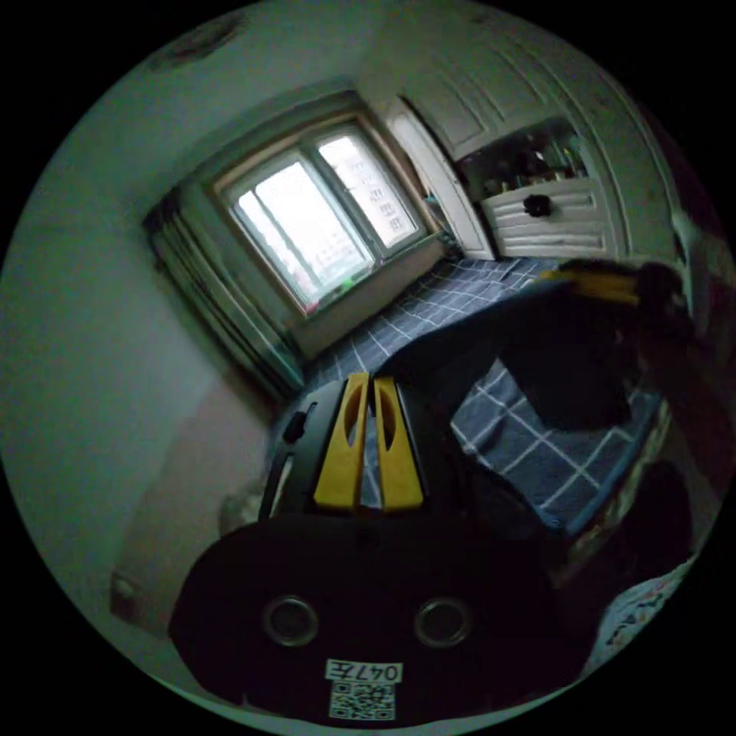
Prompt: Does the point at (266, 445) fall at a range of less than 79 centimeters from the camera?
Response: no

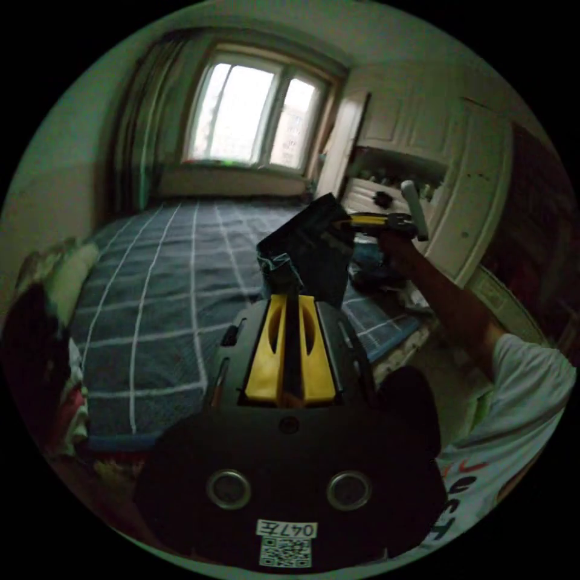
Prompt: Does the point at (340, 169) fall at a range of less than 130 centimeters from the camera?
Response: no

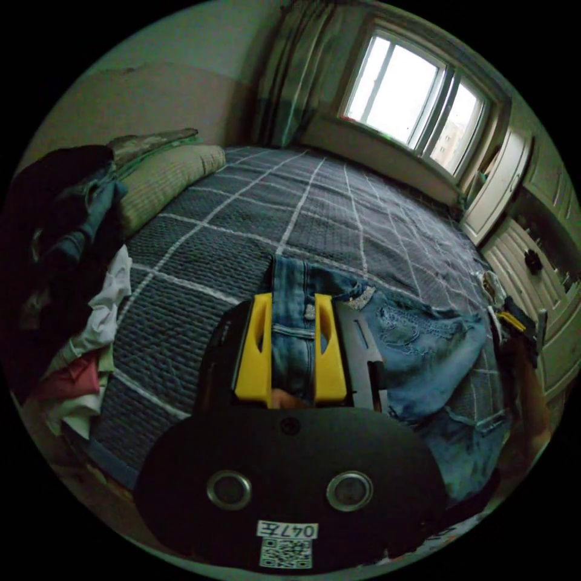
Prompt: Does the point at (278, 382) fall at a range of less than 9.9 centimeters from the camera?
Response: no

